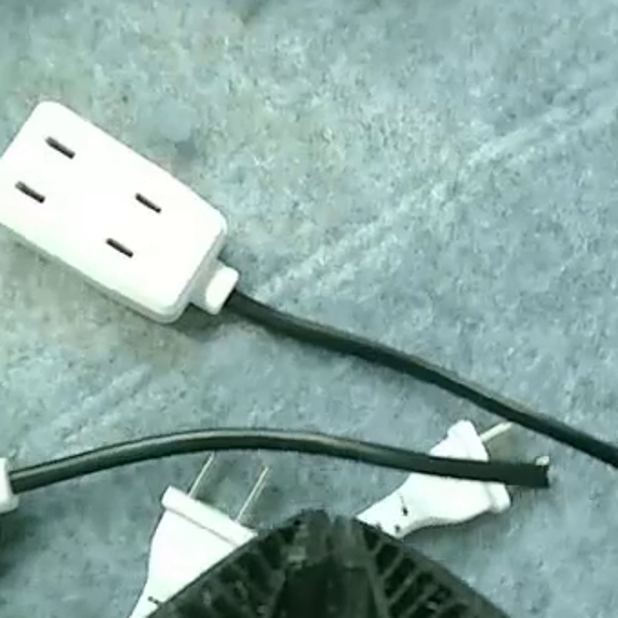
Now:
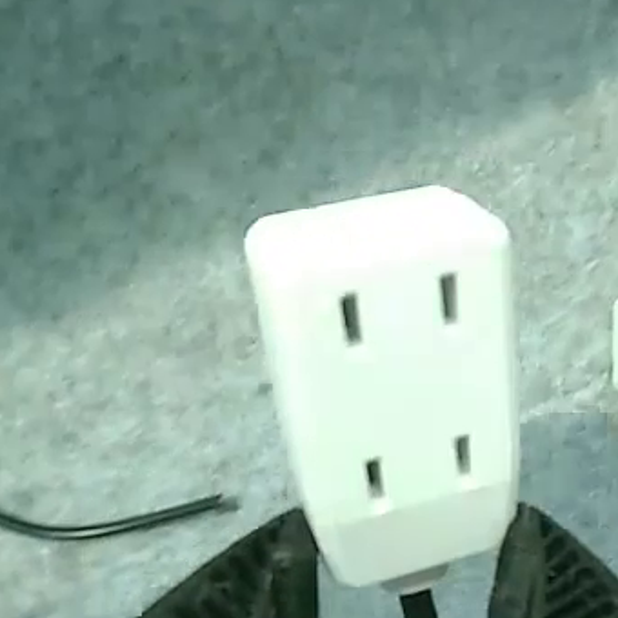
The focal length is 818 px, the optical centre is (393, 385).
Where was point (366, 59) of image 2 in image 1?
out of view
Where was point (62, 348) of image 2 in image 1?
out of view
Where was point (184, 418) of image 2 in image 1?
out of view
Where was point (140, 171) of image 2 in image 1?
out of view
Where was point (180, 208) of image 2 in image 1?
out of view
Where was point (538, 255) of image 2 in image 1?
out of view
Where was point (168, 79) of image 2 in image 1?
out of view
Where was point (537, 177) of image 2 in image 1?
out of view
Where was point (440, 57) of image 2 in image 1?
out of view
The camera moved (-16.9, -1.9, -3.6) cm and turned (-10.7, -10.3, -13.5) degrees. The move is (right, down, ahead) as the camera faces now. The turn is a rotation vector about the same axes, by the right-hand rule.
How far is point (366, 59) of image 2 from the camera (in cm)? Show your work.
Match in image 1: out of view, so can't triangulate
Depth by eye ~ 23.6 cm
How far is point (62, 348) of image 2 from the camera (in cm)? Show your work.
Match in image 1: out of view, so can't triangulate
Depth by eye ~ 24.5 cm
